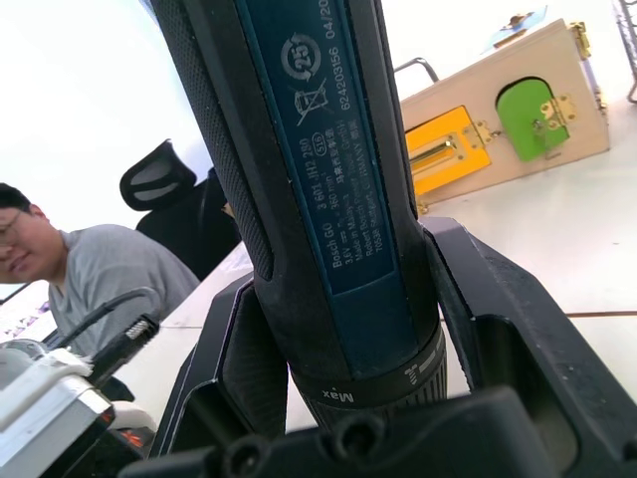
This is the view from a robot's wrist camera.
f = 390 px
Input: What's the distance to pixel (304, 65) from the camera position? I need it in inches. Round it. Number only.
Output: 2
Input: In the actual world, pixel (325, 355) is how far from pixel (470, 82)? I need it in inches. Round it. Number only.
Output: 13
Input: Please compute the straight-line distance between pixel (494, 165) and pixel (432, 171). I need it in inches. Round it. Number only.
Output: 2
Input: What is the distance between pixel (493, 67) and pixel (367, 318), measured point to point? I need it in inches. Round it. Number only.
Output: 13
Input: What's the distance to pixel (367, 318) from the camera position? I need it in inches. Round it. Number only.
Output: 3
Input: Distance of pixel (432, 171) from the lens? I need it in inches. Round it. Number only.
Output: 15
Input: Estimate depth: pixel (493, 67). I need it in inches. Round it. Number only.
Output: 13
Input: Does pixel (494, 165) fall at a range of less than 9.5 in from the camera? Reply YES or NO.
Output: NO
